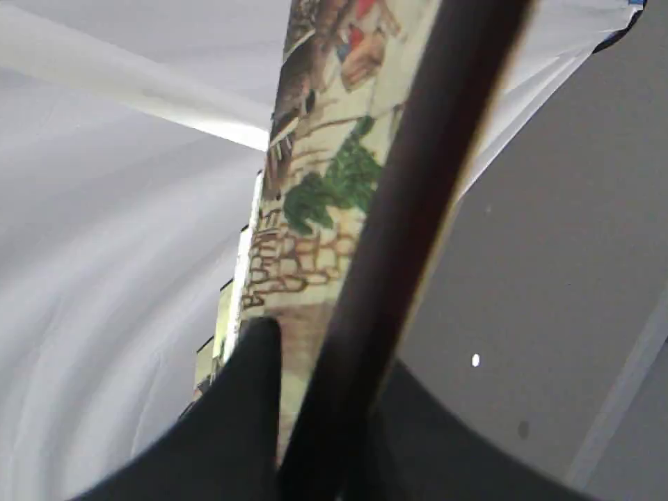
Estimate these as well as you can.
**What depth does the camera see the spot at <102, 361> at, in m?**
1.399 m

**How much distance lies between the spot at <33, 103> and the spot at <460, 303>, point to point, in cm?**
294.2 cm

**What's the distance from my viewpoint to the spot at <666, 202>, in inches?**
117.2 in

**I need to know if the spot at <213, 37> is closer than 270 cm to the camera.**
yes

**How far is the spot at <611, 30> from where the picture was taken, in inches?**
54.9 in

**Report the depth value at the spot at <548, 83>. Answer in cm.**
139.9 cm

